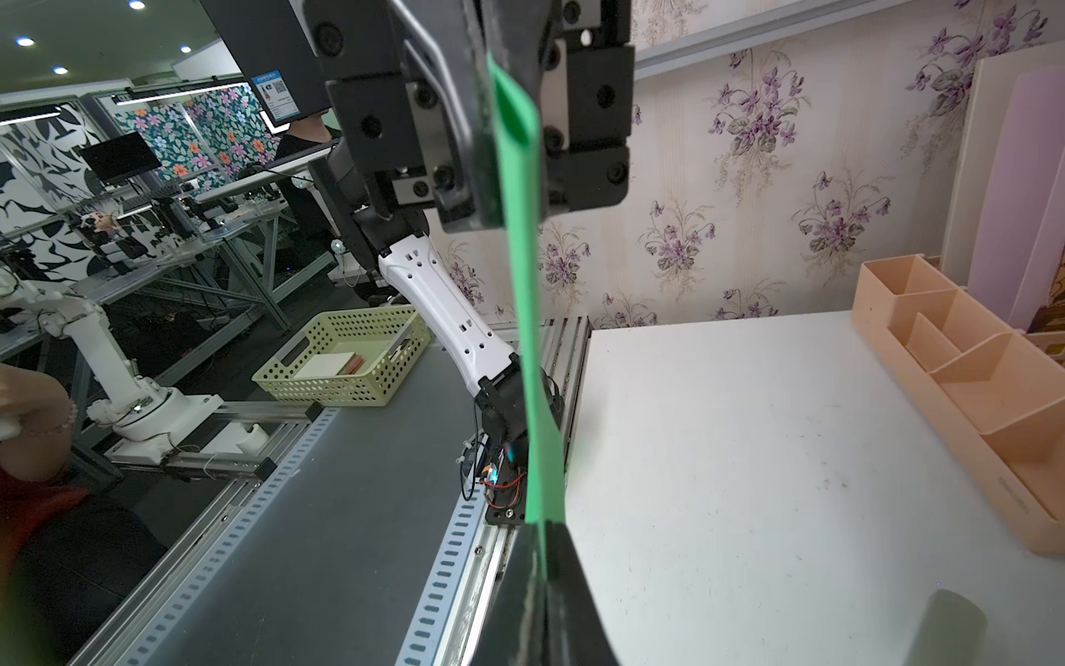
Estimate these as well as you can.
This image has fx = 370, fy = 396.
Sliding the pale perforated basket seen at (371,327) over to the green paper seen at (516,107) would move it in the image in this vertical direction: up.
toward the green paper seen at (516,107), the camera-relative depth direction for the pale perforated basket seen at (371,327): closer
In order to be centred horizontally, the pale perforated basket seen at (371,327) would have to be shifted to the right.
